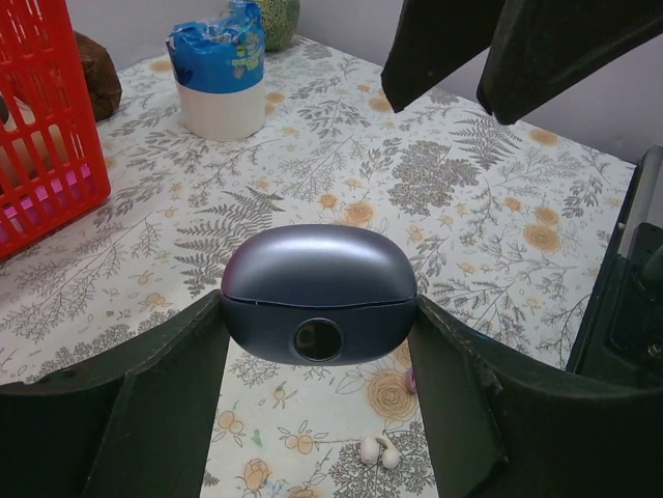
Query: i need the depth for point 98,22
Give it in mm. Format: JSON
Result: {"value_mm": 602}
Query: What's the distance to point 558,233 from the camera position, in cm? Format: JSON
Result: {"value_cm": 45.4}
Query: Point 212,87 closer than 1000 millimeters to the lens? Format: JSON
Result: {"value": true}
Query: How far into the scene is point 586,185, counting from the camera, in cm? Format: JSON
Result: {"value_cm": 51.6}
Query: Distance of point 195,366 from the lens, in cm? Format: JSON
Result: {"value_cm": 10.7}
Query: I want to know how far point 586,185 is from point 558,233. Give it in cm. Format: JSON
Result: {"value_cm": 11.7}
